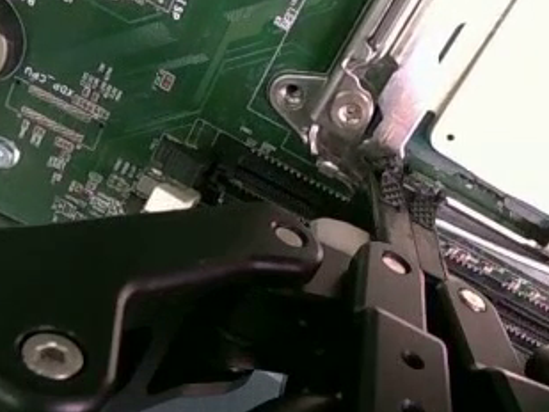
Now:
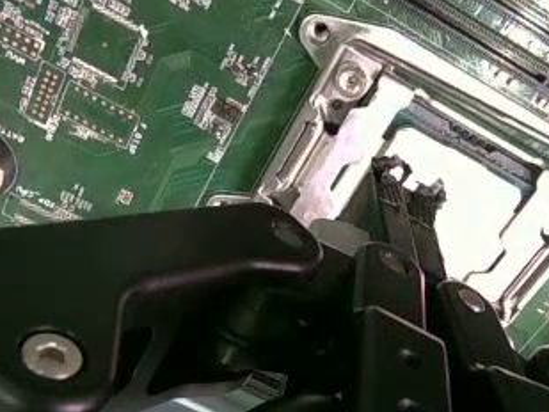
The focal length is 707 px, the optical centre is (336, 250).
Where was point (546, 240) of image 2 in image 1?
out of view
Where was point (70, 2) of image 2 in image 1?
out of view
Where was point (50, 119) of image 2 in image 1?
out of view
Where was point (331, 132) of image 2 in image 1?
out of view
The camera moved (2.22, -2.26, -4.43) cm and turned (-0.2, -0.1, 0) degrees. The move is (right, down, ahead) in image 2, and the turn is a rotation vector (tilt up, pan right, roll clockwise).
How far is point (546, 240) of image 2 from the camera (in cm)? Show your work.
In image 1: out of view, so can't triangulate
Depth ~ 19.4 cm
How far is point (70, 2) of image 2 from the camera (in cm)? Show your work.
In image 1: out of view, so can't triangulate
Depth ~ 17.3 cm
